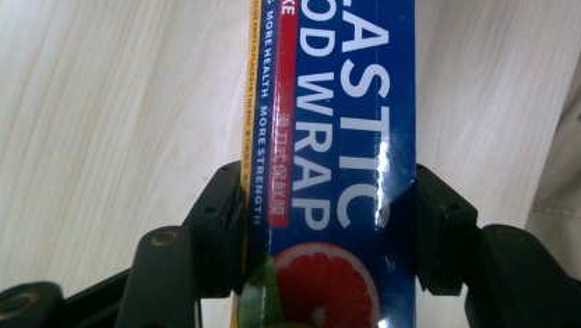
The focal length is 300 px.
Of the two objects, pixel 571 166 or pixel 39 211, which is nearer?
pixel 39 211

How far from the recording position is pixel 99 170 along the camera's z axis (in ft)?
0.696

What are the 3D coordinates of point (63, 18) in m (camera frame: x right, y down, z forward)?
(-0.158, -0.101, 0.209)

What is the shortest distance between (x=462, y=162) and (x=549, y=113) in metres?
0.076

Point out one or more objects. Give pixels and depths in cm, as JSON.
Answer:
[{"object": "long blue cardboard plastic-wrap box", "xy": [337, 164], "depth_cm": 8.2}]

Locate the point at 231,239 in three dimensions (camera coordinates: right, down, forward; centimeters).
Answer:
(-1.4, 1.8, 7.3)

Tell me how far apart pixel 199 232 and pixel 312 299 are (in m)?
0.033

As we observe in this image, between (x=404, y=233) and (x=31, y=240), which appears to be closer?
(x=404, y=233)

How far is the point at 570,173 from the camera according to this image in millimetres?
306

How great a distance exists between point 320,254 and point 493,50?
22.9cm

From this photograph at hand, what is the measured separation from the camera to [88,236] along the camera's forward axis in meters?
0.212

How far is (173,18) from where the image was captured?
0.212 metres

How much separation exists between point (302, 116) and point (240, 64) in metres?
0.149

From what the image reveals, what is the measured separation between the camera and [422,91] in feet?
0.721

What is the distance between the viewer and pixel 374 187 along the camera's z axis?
3.22 inches

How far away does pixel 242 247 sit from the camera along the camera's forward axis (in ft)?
0.265

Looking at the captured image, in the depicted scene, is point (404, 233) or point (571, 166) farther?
point (571, 166)

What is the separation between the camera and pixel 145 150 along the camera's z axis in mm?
213
